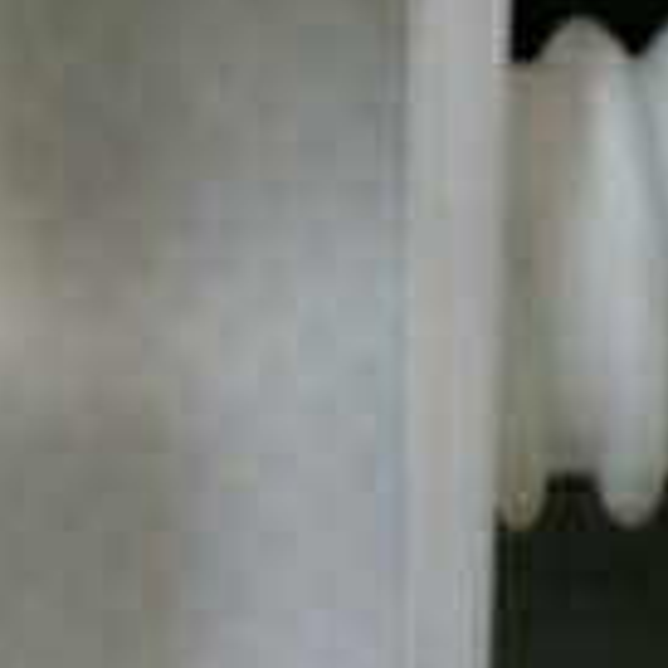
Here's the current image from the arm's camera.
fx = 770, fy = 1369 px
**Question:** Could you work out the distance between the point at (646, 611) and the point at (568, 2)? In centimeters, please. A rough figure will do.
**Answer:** 5 cm

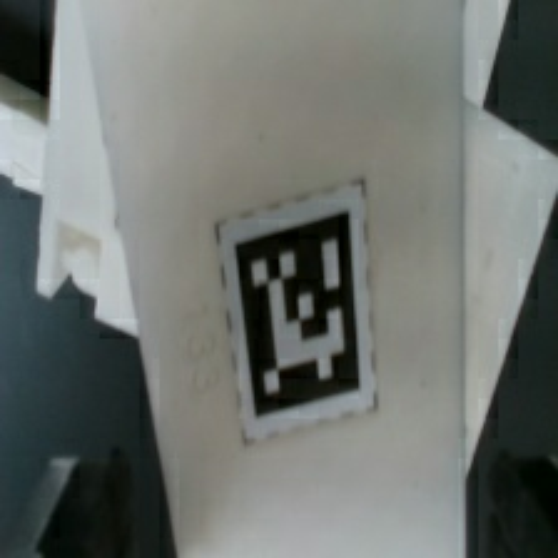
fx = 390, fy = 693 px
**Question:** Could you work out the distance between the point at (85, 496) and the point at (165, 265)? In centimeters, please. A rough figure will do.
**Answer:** 3 cm

